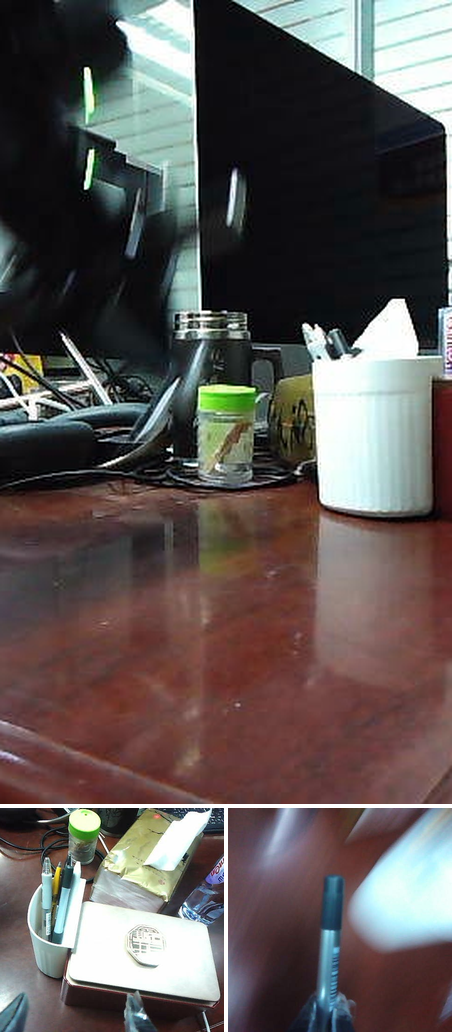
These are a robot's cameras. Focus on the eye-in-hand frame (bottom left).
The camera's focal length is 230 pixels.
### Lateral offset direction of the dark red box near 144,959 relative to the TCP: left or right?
Right

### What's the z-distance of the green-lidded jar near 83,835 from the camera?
35.7 cm

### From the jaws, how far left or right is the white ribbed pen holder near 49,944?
Left: 3.8 cm

